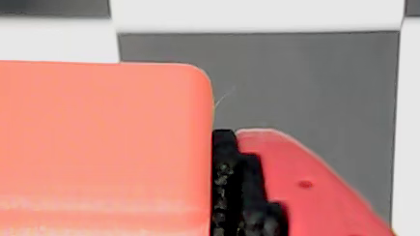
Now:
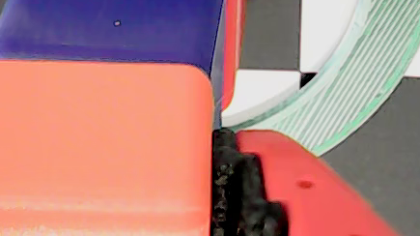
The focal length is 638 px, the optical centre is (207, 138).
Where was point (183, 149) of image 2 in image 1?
moved
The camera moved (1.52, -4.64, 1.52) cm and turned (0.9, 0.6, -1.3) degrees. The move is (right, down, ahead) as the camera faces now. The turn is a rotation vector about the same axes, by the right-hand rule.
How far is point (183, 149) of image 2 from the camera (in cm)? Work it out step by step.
Match in image 1: it moved, so can't triangulate
Depth by eye ≈ 10.6 cm
